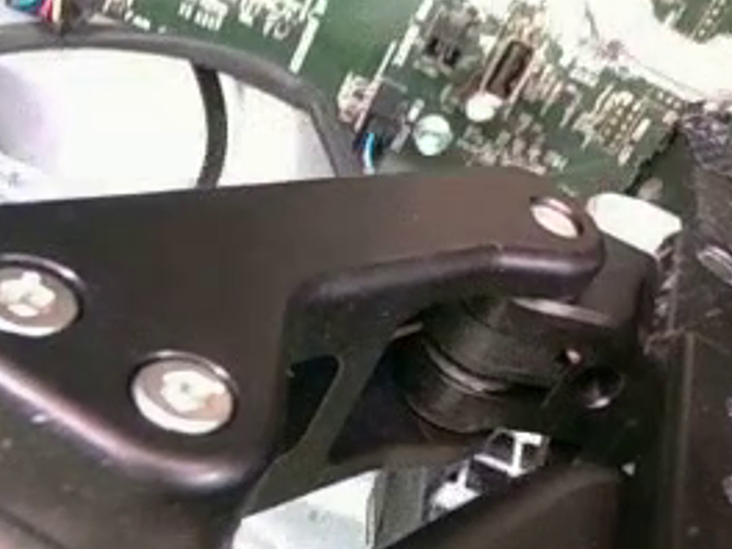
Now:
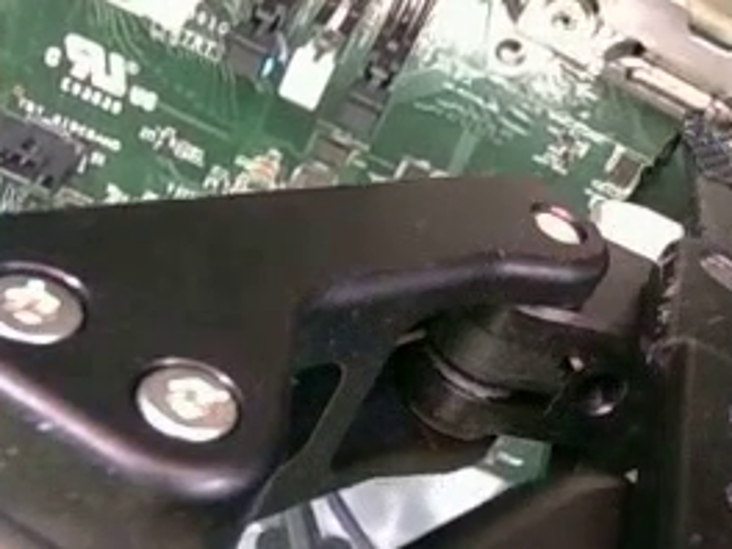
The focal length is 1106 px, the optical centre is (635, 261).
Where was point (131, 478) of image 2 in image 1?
on the gripper
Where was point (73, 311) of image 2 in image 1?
on the gripper
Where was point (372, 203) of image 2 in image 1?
on the gripper
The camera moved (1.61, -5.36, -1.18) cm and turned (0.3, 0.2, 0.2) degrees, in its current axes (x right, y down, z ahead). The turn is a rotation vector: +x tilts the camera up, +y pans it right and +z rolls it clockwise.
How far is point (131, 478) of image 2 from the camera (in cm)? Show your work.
Same point in image 1: it moves with the camera, so can't triangulate
Depth by eye ≈ 6.3 cm
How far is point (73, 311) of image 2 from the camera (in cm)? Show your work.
Same point in image 1: it moves with the camera, so can't triangulate
Depth by eye ≈ 7.0 cm
